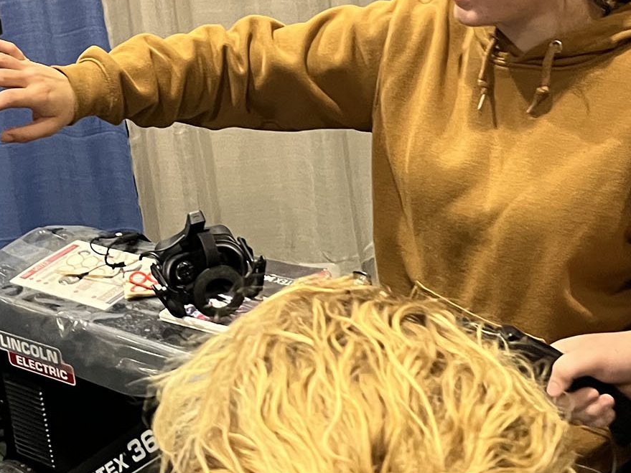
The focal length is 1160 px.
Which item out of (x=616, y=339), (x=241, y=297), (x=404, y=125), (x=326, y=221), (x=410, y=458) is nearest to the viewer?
(x=410, y=458)

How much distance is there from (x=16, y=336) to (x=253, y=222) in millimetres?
960

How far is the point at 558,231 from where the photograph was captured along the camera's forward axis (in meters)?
1.26

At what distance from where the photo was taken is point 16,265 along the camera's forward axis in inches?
86.4

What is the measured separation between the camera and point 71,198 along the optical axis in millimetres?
2828

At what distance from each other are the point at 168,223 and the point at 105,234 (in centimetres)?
64

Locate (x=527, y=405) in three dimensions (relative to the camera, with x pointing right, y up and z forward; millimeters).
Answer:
(119, -95, 655)

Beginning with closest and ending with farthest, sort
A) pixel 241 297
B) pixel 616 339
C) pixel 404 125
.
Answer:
1. pixel 616 339
2. pixel 404 125
3. pixel 241 297

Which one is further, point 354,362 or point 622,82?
point 622,82

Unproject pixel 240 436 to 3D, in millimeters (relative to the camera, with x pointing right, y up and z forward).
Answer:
(-40, -107, 632)

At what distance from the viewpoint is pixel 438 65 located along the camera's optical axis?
55.0 inches

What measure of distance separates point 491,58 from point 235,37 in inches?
14.5

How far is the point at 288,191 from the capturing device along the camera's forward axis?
9.60 feet

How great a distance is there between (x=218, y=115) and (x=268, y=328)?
0.90m

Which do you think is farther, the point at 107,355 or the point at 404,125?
the point at 107,355

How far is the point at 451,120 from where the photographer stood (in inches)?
53.7

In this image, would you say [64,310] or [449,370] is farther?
[64,310]

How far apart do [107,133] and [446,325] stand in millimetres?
2148

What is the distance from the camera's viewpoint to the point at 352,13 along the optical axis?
1.49 meters

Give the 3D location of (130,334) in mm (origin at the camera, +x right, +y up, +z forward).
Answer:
(-308, -163, 1950)

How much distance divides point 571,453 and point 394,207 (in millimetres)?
797

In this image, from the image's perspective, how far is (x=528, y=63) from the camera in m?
1.33

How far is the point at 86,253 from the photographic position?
2216 mm
